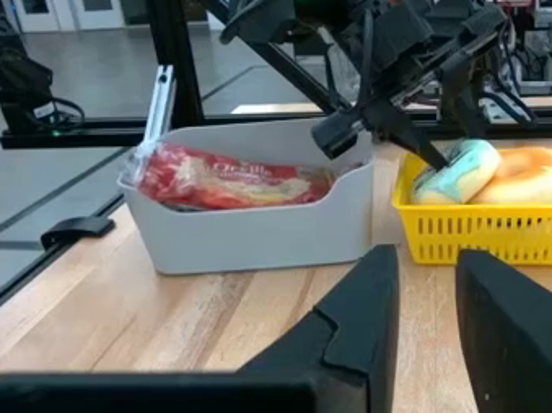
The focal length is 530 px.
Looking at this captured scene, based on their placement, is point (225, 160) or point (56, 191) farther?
point (56, 191)

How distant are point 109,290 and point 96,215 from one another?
148 mm

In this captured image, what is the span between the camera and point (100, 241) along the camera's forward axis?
51.8 centimetres

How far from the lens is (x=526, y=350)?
0.212ft

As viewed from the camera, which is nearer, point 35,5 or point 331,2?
point 331,2

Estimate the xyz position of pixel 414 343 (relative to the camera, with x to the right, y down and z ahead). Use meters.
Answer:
(0.087, 0.086, 0.324)

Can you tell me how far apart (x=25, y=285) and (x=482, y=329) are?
0.450m

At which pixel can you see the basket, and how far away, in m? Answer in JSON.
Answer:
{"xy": [503, 225], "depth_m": 0.353}

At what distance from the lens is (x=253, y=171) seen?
1.484 ft

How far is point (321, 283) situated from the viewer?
40.1cm

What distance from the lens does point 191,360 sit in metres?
0.349

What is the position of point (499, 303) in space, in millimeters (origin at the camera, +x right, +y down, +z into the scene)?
(33, 15, 74)

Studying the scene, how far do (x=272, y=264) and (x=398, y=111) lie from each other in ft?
0.510

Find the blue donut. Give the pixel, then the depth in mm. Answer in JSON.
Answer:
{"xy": [458, 173], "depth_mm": 369}

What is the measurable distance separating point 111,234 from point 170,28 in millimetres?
285

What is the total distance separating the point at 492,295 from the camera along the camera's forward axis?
7.7 centimetres

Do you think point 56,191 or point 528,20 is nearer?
point 528,20

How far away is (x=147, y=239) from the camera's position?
43.9cm

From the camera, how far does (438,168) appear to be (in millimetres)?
393
